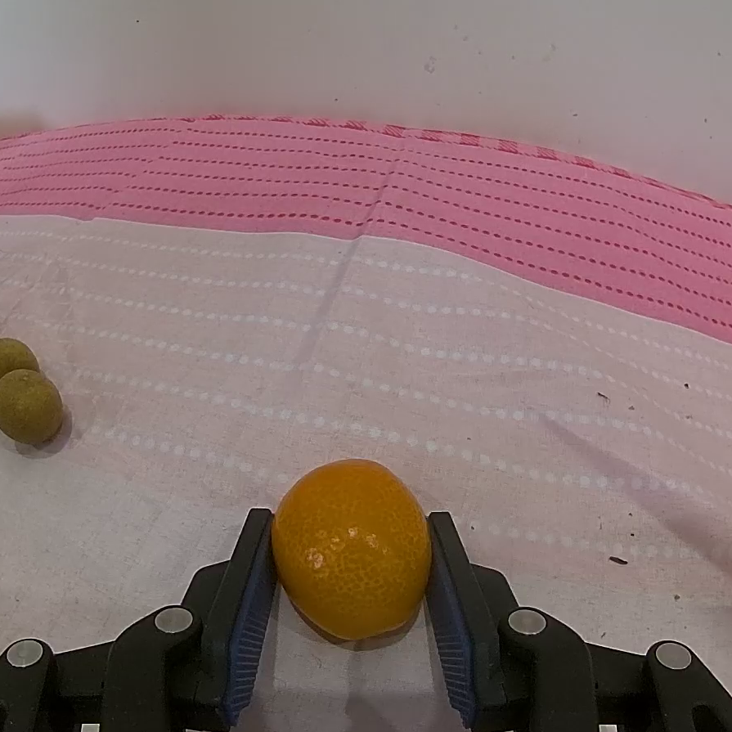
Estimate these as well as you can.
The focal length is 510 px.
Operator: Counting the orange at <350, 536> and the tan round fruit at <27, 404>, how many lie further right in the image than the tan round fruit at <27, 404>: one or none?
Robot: One.
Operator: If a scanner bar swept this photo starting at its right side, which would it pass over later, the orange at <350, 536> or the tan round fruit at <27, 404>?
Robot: The tan round fruit.
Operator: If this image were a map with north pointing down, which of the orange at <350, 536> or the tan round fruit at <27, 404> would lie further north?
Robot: The orange.
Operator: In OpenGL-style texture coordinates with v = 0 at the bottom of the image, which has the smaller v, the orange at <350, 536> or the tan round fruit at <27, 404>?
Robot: The orange.
